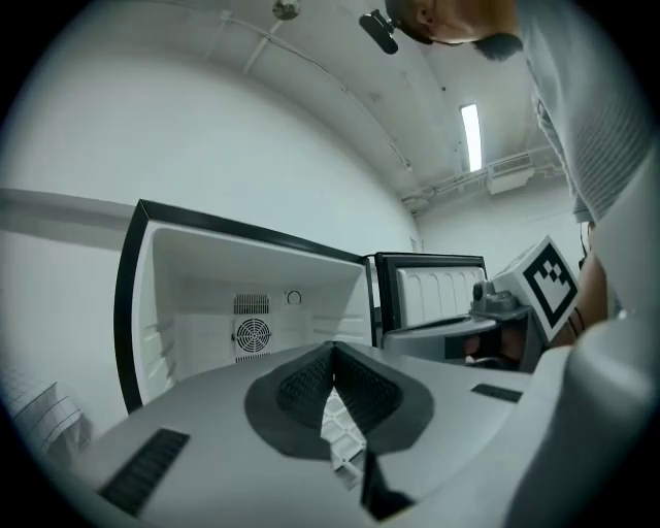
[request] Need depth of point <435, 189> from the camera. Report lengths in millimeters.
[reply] ~2574mm
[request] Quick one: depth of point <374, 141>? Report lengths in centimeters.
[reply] ~178.2cm
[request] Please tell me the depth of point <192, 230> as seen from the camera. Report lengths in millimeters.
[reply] ~141mm
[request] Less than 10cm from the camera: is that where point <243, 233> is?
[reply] no
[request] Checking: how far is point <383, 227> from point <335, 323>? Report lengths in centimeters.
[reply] ~176.7cm
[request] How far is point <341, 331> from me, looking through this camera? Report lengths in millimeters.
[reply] ~369mm
